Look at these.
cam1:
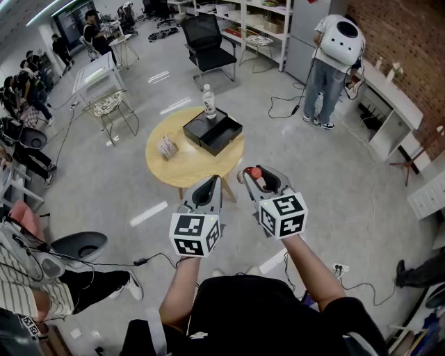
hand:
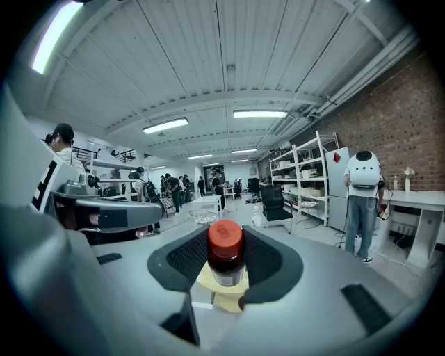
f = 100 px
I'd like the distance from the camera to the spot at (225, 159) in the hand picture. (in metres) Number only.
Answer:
4.92
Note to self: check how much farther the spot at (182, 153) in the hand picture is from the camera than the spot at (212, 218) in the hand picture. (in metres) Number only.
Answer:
3.15
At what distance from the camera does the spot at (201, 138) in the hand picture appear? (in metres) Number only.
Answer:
3.61
